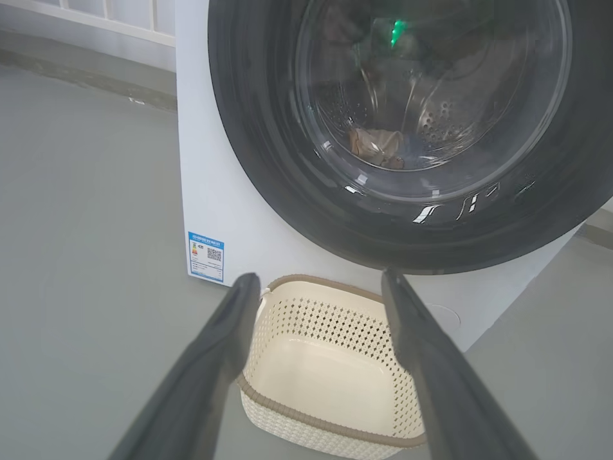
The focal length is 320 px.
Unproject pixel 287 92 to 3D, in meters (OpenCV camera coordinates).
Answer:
(-0.023, -0.174, 0.411)

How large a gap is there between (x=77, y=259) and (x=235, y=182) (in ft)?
1.334

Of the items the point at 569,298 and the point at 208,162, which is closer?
the point at 208,162

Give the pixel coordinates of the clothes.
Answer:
[377, 145]

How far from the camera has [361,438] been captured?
0.352 m

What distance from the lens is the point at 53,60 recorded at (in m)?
1.290

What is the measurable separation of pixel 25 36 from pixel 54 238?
1.359 meters

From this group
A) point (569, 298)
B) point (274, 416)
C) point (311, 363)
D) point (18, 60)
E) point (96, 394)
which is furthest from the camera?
point (18, 60)

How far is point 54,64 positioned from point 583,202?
171.8cm

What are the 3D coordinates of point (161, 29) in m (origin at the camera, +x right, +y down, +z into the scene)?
(-0.564, -0.787, 1.286)

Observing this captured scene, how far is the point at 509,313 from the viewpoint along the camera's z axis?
2.504ft

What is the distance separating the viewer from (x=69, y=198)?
31.36 inches

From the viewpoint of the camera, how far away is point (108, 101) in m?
1.287

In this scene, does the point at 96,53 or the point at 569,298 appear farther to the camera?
the point at 96,53

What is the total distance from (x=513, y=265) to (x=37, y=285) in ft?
2.742

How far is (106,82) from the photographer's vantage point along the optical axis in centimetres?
128.4

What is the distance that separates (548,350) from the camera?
2.267 ft

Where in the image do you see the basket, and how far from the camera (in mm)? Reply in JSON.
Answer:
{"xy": [336, 320], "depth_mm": 581}

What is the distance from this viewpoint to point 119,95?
4.361 ft
